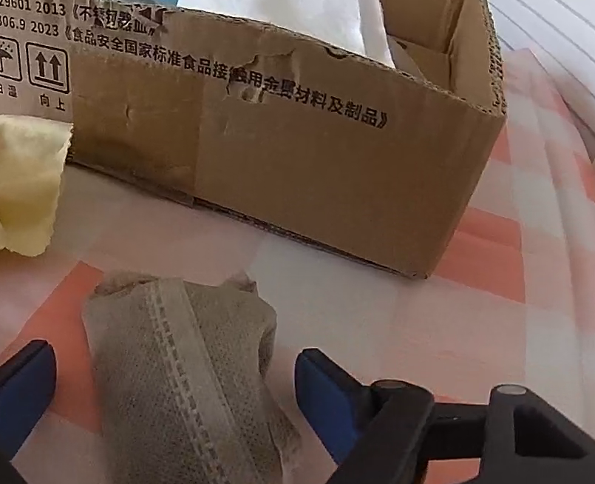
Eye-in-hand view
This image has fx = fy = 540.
Question: For this image, determine the depth of the point @ <196, 386>.
Answer: 13.5 centimeters, roughly.

Question: Estimate how far from the lens the spot at pixel <115, 172> is.
Answer: 21.9 centimeters from the camera.

Question: How far away from the viewer does the spot at pixel <374, 118> sit?
Answer: Close to 17.3 centimeters.

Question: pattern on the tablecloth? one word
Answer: checkered

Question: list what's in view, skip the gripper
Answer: box, grey-brown fabric item, yellow crumpled item, tablecloth

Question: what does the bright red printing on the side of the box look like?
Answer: it's not red, it's black Chinese text

